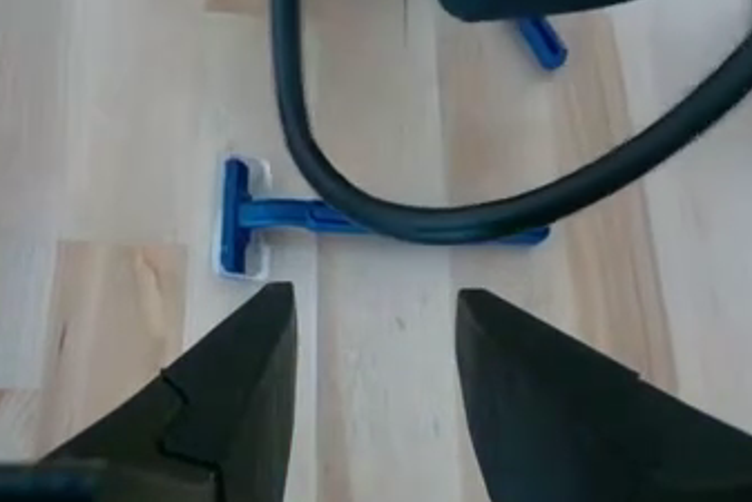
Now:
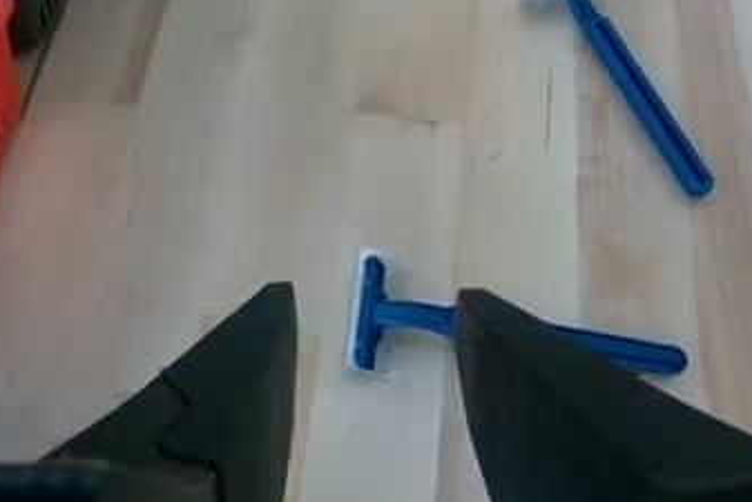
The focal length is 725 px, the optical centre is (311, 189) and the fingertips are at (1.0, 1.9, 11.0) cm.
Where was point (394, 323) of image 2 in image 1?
[259, 223]
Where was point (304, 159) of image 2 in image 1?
[156, 66]
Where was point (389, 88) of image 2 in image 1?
out of view
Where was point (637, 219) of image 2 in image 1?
[495, 95]
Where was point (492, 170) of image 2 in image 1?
[352, 61]
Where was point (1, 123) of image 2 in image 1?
out of view
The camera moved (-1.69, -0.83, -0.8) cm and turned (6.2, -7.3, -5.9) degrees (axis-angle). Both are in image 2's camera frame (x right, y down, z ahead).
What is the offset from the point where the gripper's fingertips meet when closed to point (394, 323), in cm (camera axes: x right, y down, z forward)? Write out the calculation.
Same point in image 1: (259, 223)
Lens distortion: small
Without the rotation = (259, 223) rotated by (-6.2, 7.3, 5.9) degrees = (344, 301)
Parallax in x = 344 - 394 = -50 px
Pixels from centre = 344 - 311 = 33 px
Depth = (focal length * move right - pixels from centre * move ahead) / parallax = (725 * (-1.69) - 33 * (-0.8)) / (-50) = (-1225.25 - (-26.4)) / (-50) = -1198.85 / (-50) = 24.0 cm
Right of the camera = (x - centre x) * depth / focal length = (394 - 311) * 24.0 / 725 = 2.7 cm
Down from the camera = (y - centre y) * depth / focal length = (323 - 189) * 24.0 / 725 = 4.4 cm
Offset = (right, down, depth) - fingertips = (2.7, 4.4, 24.0) - (1.0, 1.9, 11.0) = (1.7, 2.5, 13.0) cm
Would the fingertips close on that exact spot? no
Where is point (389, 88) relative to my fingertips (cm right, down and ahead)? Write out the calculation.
Same point in image 1: out of view, so can't triangulate
Depth by eye ≈ 29.7 cm
Right of the camera = (x - centre x) * depth / focal length = (389 - 311) * 29.7 / 725 = 3.2 cm
Down from the camera = (y - centre y) * depth / focal length = (88 - 189) * 29.7 / 725 = -4.1 cm
Offset = (right, down, depth) - fingertips = (3.2, -4.1, 29.7) - (1.0, 1.9, 11.0) = (2.2, -6.0, 18.7) cm
Would the fingertips close on that exact spot? no
